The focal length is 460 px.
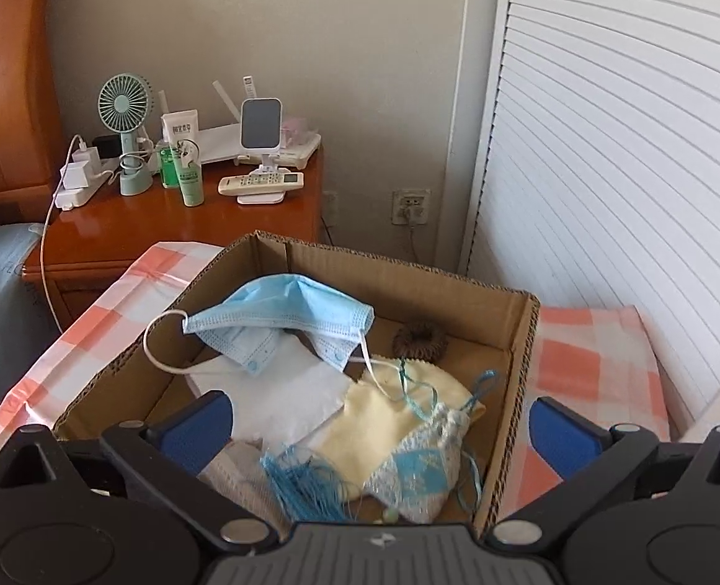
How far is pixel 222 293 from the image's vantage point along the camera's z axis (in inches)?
14.94

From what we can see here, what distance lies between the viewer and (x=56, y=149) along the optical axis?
71.1 cm

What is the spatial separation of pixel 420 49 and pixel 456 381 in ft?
2.377

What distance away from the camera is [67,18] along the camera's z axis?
0.680 meters

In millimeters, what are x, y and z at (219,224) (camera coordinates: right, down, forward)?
(-207, -99, 653)

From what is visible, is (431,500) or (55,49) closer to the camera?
(431,500)

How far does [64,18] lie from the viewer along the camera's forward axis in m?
0.678

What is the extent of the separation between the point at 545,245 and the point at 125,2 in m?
0.893

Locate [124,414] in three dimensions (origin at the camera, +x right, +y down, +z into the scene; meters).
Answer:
(-0.166, 0.085, 0.288)

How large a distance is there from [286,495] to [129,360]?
0.459 feet

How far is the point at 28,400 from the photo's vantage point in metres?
0.327

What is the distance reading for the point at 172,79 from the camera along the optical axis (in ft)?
2.653

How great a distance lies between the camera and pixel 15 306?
0.582m

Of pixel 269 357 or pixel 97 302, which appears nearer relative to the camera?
pixel 269 357

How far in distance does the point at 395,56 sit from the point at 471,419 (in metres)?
0.754

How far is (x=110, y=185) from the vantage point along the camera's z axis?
0.765 meters

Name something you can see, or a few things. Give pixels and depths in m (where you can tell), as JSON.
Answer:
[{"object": "blue face mask", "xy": [281, 319], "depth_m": 0.355}, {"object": "white cloth", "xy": [287, 393], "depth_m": 0.314}, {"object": "blue-and-white drawstring pouch", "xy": [430, 461], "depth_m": 0.261}, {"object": "brown hair tie", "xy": [420, 340]}, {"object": "box", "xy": [516, 356]}, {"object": "blue tassel", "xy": [306, 486], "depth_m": 0.259}]

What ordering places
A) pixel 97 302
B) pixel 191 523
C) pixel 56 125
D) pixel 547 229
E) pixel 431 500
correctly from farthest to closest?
1. pixel 56 125
2. pixel 547 229
3. pixel 97 302
4. pixel 431 500
5. pixel 191 523
